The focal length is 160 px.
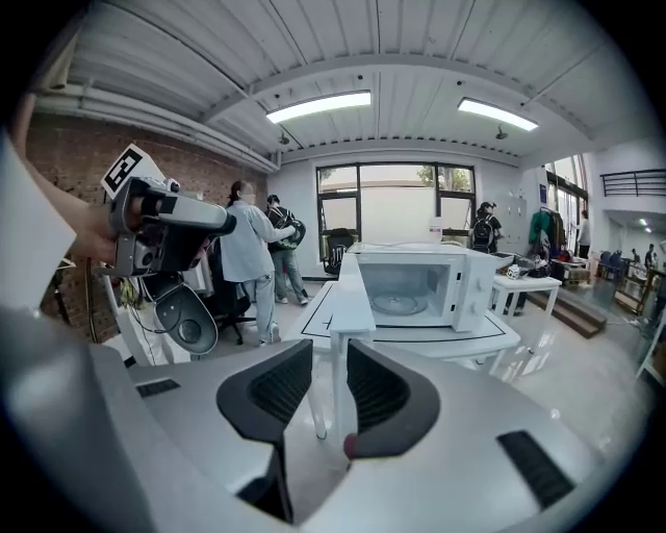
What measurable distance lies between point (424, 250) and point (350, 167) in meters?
3.404

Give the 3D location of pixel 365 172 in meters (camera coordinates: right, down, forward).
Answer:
(0.680, -1.982, 3.116)

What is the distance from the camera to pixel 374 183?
3144 millimetres

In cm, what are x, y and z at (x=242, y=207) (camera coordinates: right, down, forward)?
(-74.3, -44.8, 112.8)

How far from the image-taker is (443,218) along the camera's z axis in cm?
304.7

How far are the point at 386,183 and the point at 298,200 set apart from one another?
197.9cm

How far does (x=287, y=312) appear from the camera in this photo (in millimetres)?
2175

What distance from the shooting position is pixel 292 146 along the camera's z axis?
2.736 m

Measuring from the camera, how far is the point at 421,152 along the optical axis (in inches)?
100.87

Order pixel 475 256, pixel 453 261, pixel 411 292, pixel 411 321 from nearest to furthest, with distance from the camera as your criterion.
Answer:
pixel 475 256, pixel 453 261, pixel 411 321, pixel 411 292

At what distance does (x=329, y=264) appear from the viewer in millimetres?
2960

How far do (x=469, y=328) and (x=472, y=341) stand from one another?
0.045m

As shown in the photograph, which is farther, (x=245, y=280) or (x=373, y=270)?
(x=245, y=280)

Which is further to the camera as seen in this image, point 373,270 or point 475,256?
point 373,270

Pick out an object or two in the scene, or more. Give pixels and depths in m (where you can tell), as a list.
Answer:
- door (351,286)
- microwave (416,286): 0.643 m

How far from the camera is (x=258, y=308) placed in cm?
137.6

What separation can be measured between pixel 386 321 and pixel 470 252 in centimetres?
35.7

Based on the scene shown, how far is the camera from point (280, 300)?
8.077 ft
